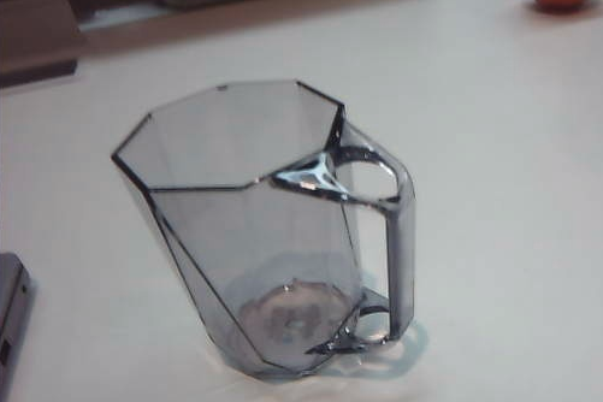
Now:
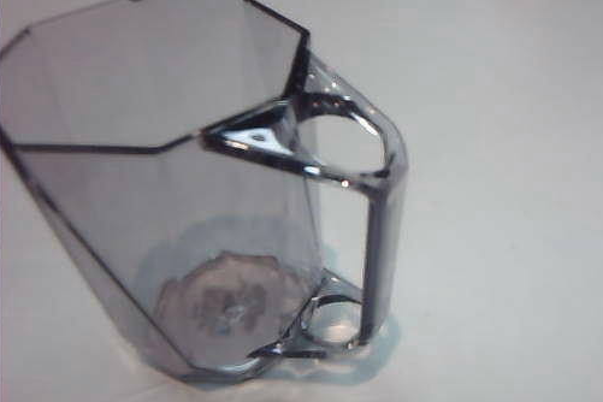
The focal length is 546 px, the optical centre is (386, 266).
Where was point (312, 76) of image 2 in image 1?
[346, 135]
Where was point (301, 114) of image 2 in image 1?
[337, 161]
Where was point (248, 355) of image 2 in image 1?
[306, 352]
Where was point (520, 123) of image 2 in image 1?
[536, 169]
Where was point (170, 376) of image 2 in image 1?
[246, 374]
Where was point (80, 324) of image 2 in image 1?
[177, 338]
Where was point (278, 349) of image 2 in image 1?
[329, 347]
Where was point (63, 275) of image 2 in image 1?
[163, 302]
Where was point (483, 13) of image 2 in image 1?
[506, 80]
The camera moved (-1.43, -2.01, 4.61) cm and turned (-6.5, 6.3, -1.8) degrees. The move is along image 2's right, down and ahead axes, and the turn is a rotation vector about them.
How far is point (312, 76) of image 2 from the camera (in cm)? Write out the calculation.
Same point in image 1: (346, 135)
Lens distortion: small
Corrected for the turn = (346, 135) rotated by (6.5, -6.3, 1.8) degrees = (288, 63)
Disparity in x = 288 − 312 = -24 px
Pixels from centre = 288 − 386 = -98 px
Depth = (focal length × move right − pixels from centre × move ahead) / disparity = (546 × (-1.43) − (-98) × 4.61) / (-24) = (-780.78 − (-451.78)) / (-24) = -329 / (-24) = 13.7 cm
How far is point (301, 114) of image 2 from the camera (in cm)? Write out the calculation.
Same point in image 1: (337, 161)
Lens distortion: small
Corrected for the turn = (337, 161) rotated by (6.5, -6.3, 1.8) degrees = (278, 90)
Disparity in y = 90 − 114 = -24 px
Pixels from centre = 90 − 266 = -176 px
Depth = (focal length × move down − pixels from centre × move ahead) / disparity = (546 × (-2.01) − (-176) × 4.61) / (-24) = (-1097.46 − (-811.36)) / (-24) = -286.1 / (-24) = 11.9 cm
